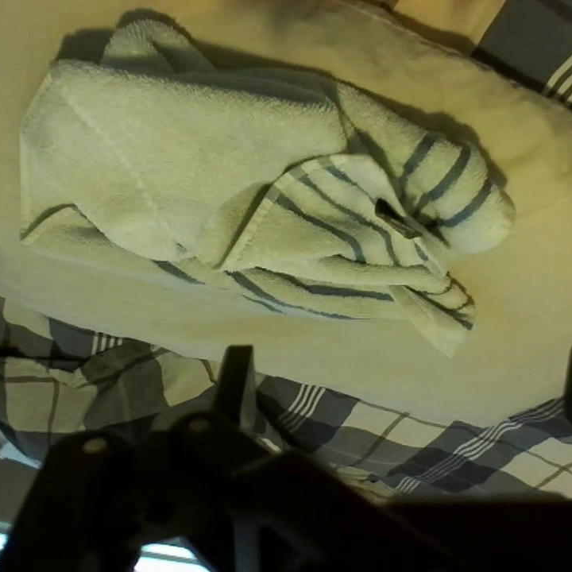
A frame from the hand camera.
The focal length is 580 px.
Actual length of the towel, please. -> 319 mm
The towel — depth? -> 370 mm
